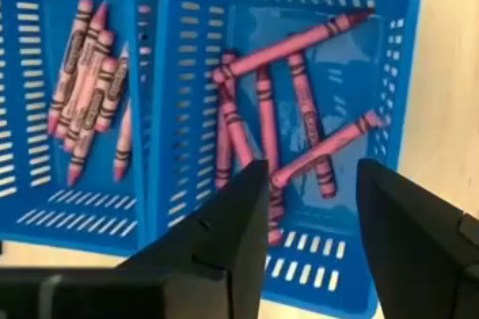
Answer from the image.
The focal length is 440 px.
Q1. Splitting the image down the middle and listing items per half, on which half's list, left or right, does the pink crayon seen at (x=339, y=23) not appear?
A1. Left.

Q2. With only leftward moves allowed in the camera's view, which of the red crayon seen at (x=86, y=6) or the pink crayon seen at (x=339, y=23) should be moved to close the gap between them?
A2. The pink crayon.

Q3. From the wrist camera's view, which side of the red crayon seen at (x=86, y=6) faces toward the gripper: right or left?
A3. Right.

